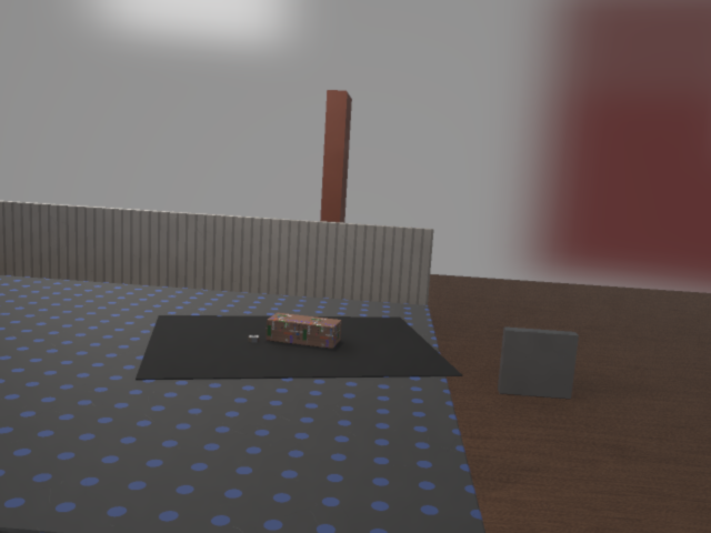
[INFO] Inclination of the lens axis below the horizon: 10°
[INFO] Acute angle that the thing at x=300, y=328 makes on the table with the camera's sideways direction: 13°
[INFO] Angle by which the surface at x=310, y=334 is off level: 90°
